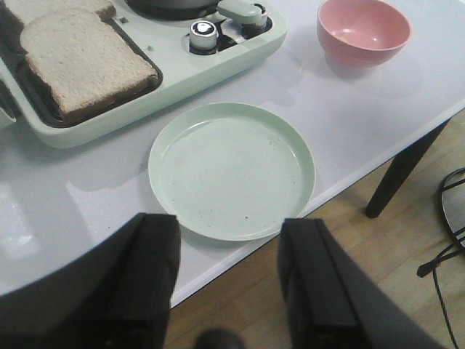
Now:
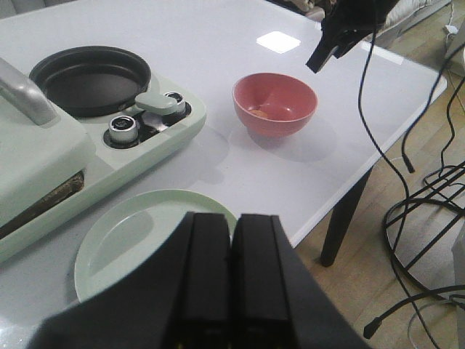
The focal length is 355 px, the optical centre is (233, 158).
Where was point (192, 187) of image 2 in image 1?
[262, 106]
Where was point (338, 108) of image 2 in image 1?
[430, 46]
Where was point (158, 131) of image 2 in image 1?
[236, 43]
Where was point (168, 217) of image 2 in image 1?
[236, 130]
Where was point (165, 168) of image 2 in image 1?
[236, 83]
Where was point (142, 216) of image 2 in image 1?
[212, 125]
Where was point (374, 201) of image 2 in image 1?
[435, 162]
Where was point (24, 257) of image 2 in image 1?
[103, 143]
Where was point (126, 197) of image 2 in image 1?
[197, 105]
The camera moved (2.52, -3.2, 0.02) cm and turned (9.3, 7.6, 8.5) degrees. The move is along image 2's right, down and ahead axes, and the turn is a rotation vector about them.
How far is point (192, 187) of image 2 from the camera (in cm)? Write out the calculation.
Same point in image 1: (262, 106)
Lens distortion: small
Corrected for the turn = (262, 106) rotated by (-9.3, -7.6, -8.5) degrees = (211, 164)
Shift in y = 164 − 187 = -23 px
Pixels from centre = 164 − 158 = 6 px
Depth = (focal length × move down − pixels from centre × move ahead) ÷ shift = (355 × (-3.2) − 6 × 0.02) ÷ (-23) = (-1136 − 0.12) ÷ (-23) = -1136.12 ÷ (-23) = 49.4 cm
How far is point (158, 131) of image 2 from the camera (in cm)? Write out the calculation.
Same point in image 1: (236, 43)
Lens distortion: small
Corrected for the turn = (236, 43) rotated by (-9.3, -7.6, -8.5) degrees = (177, 107)
Shift in y = 107 − 131 = -24 px
Pixels from centre = 107 − 158 = -51 px
Depth = (focal length × move down − pixels from centre × move ahead) ÷ shift = (355 × (-3.2) − (-51) × 0.02) ÷ (-24) = (-1136 − (-1.02)) ÷ (-24) = -1134.98 ÷ (-24) = 47.3 cm
